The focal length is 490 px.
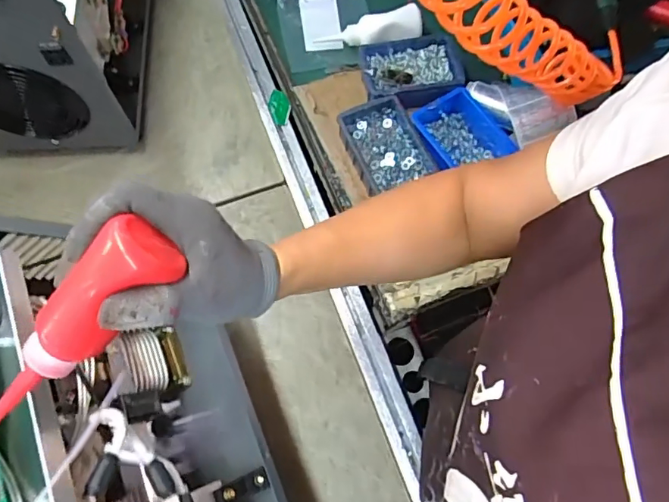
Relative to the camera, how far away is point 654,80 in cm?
25.1

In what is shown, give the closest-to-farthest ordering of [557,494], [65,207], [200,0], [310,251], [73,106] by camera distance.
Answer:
[557,494], [310,251], [73,106], [65,207], [200,0]

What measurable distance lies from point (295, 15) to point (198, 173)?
0.324 metres

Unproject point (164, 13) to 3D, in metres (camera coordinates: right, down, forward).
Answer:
(-0.298, -0.416, 0.853)

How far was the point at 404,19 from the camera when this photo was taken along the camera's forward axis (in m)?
0.751

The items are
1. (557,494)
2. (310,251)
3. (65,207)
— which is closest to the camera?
(557,494)

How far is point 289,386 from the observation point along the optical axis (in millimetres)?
637

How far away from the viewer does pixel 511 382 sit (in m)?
0.276

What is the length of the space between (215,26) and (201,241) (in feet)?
2.176

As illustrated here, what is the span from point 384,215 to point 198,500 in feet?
0.999

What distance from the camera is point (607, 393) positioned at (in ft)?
0.743

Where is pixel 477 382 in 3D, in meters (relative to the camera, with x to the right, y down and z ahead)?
(0.088, 0.081, 0.305)

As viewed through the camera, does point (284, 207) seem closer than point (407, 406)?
No

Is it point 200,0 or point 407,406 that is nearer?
point 407,406

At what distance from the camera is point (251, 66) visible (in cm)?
80.4

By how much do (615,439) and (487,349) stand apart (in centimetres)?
9.6

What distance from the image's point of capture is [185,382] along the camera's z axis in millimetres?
527

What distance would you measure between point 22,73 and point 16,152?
195mm

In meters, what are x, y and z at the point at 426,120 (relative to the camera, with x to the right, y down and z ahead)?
(0.135, -0.194, 0.733)

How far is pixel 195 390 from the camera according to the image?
0.528 meters

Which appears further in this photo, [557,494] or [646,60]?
[646,60]

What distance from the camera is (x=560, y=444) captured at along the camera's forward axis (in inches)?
9.30

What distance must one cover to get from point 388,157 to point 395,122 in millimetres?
55
